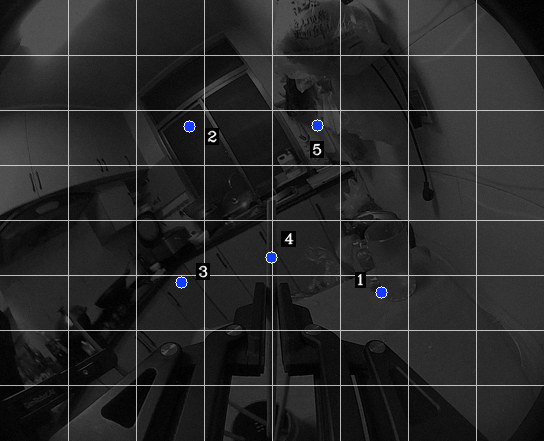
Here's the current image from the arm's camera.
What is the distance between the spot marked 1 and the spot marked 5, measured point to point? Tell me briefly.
Estimated: 135 cm.

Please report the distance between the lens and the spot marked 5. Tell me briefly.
Close to 136 cm.

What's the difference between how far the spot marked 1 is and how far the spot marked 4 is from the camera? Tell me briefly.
28 cm behind.

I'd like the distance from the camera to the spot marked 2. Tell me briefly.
179 cm.

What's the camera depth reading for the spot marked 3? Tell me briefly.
Roughly 146 cm.

